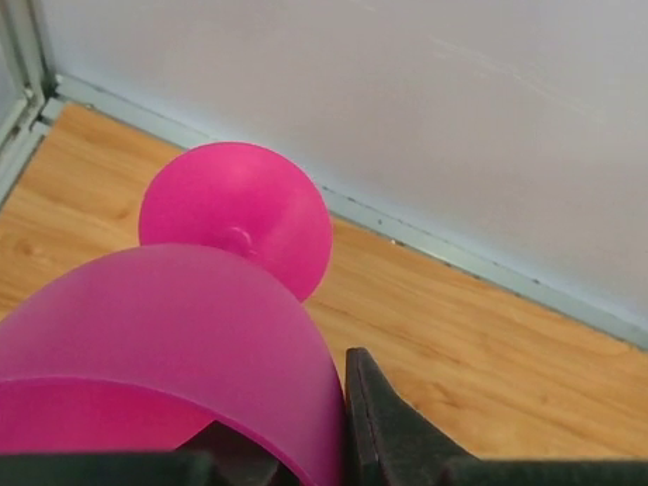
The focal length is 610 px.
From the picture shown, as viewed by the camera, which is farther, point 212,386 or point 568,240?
point 568,240

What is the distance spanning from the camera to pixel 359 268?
613 mm

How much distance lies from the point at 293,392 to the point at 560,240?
0.550 metres

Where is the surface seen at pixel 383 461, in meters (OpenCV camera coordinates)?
(0.007, 0.027, 0.073)

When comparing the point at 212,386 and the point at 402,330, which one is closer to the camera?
the point at 212,386

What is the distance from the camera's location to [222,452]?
7.8 centimetres

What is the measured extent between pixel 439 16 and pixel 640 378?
0.473 m

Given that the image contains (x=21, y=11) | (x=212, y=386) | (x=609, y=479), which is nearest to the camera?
(x=609, y=479)

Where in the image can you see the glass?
(148, 332)

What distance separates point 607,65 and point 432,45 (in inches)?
4.65

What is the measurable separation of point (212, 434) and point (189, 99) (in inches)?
21.25

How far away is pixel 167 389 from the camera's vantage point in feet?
0.294

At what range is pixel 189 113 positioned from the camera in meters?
0.607

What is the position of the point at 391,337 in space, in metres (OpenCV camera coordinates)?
(0.067, 0.094, 0.596)

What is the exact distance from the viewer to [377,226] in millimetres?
642

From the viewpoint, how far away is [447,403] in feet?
1.924

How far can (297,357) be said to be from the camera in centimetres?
11.9

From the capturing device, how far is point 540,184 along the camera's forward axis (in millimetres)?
532
